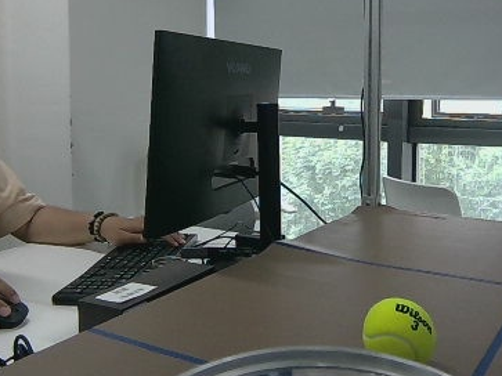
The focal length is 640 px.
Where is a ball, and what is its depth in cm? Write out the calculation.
Position in the image: (398, 328)
Edge pixels: (366, 319), (434, 335)
Size in the image = sqrt((434 - 366)^2 + (335 - 319)^2) = 70 px
True size ≈ 6.5 cm
Distance from the camera = focal length * true size / size in the image = 640 * 6.5 / 70 = 59.4 cm
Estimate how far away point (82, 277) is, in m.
1.163
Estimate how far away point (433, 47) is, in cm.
255.8
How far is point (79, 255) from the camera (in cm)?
135.9
